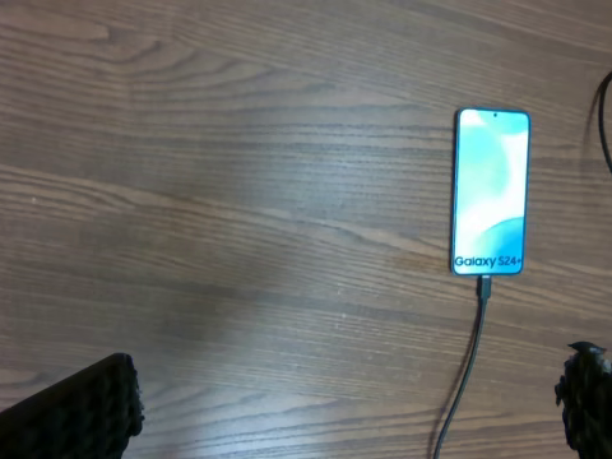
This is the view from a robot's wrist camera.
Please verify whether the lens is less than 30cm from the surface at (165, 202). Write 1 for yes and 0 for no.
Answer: 0
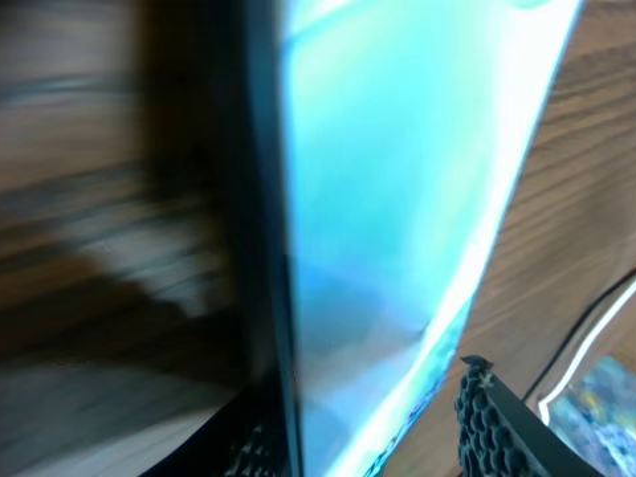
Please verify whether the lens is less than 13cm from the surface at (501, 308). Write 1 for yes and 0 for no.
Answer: 0
